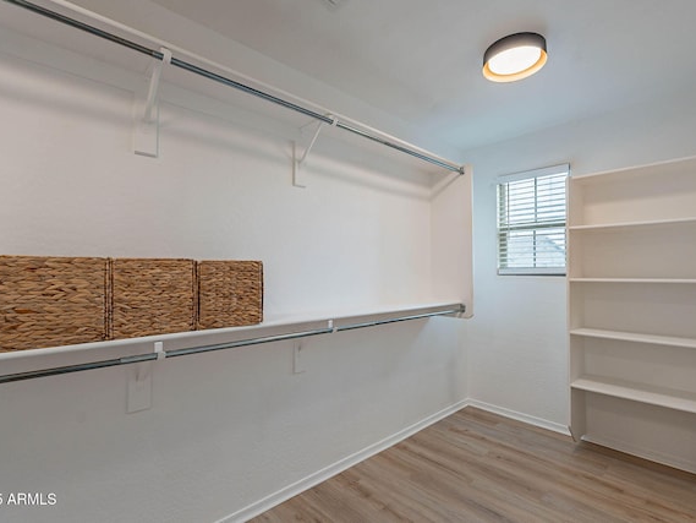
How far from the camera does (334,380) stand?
7.65ft

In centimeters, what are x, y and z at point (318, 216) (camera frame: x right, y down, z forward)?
(-18, -28, 229)

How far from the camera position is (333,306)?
234 centimetres

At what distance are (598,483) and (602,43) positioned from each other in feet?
8.19

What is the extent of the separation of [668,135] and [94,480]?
147 inches

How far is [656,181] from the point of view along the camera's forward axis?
7.95 feet

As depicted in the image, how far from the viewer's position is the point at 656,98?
95.4 inches

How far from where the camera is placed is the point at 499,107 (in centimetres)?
258

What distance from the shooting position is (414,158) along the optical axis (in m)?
2.68

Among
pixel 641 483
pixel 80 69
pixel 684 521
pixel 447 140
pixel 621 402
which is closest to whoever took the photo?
pixel 80 69

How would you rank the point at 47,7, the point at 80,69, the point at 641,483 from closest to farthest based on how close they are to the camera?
1. the point at 47,7
2. the point at 80,69
3. the point at 641,483

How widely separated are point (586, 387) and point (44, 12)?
3.30 meters

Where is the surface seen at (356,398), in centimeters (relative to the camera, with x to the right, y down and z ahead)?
(6, 93, 247)

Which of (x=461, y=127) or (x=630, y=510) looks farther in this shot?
(x=461, y=127)

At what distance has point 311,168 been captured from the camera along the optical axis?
7.39 feet

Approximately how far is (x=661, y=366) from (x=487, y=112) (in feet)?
6.98

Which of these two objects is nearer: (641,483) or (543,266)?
(641,483)

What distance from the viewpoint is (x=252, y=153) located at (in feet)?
6.57

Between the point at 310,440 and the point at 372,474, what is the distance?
1.60ft

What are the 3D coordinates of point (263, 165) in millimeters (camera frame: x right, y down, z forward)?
(-467, -531, 2048)

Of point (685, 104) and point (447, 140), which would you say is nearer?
point (685, 104)

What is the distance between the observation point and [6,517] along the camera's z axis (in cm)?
133

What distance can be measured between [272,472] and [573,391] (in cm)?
210
